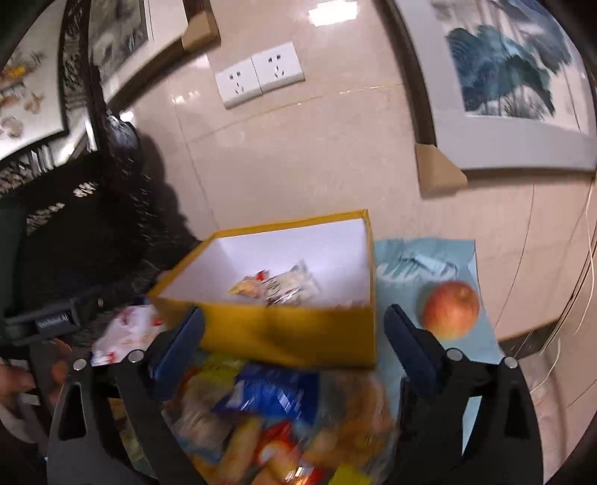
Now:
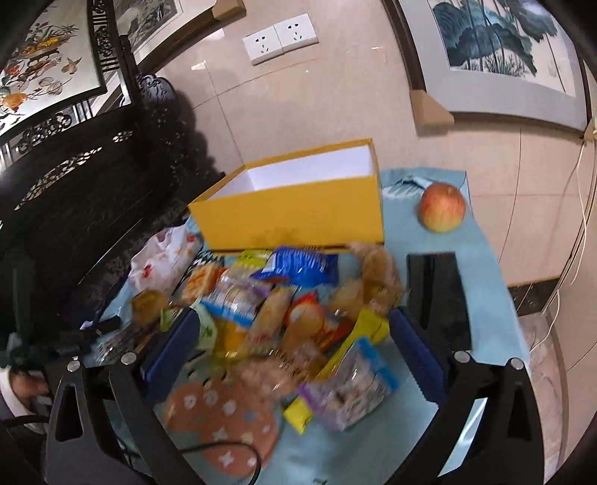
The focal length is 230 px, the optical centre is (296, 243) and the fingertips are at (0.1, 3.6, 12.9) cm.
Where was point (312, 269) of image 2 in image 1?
[285, 406]
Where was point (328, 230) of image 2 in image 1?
[308, 353]
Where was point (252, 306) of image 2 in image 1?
[218, 443]
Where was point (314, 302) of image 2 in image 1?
[287, 443]
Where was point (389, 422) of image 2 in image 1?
out of view
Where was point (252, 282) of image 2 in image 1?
[217, 414]
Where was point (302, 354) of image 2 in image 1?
out of view
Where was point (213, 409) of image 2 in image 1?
out of view
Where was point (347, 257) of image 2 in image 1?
[329, 386]
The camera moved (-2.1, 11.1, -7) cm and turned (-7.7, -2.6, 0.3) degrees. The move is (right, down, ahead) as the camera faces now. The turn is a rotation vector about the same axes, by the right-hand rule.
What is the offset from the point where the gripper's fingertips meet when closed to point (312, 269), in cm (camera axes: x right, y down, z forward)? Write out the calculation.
Match in image 1: (285, 406)
Lens distortion: too large to triangulate
Depth ≈ 29.1 cm
Right of the camera = (x - centre x) · depth / focal length = (312 - 296) · 29.1 / 230 = 2.0 cm
Down from the camera = (y - centre y) · depth / focal length = (269 - 243) · 29.1 / 230 = 3.3 cm
From the fingertips = (right, down, depth) - fingertips = (2.0, 3.3, 29.1) - (0.1, 3.6, 12.9) = (1.9, -0.3, 16.2) cm
Would the fingertips close on that exact spot? no
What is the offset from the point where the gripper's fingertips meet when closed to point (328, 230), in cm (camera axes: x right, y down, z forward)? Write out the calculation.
Match in image 1: (308, 353)
Lens distortion: too large to triangulate
Depth ≈ 32.4 cm
Right of the camera ≈ 4.6 cm
Down from the camera ≈ -2.0 cm
From the fingertips = (right, down, depth) - fingertips = (4.6, -2.0, 32.4) - (0.1, 3.6, 12.9) = (4.5, -5.6, 19.5) cm
Would the fingertips close on that exact spot? no
